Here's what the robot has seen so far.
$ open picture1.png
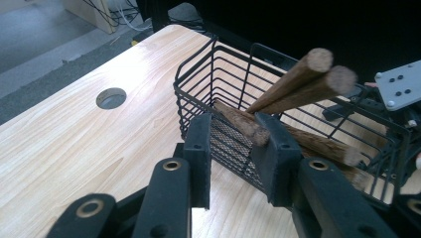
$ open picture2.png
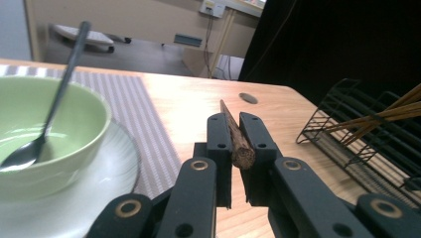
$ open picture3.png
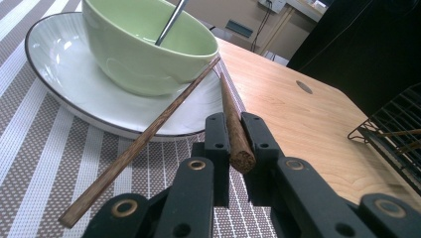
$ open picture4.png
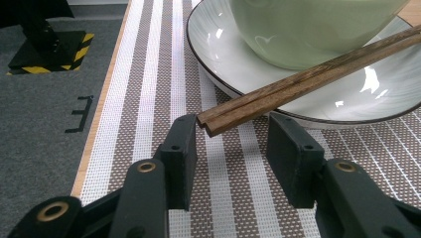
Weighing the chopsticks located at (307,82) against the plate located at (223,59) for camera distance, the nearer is the chopsticks.
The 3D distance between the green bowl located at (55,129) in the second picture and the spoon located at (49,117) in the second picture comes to 2.6 centimetres.
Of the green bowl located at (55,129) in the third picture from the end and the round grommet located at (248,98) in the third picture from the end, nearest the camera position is the green bowl.
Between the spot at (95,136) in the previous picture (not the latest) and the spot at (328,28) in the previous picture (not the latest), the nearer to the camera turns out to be the spot at (95,136) in the previous picture (not the latest).
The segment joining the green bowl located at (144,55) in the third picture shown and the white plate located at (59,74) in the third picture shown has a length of 8.0 centimetres.
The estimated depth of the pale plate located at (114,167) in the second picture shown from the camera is 22.6 centimetres.
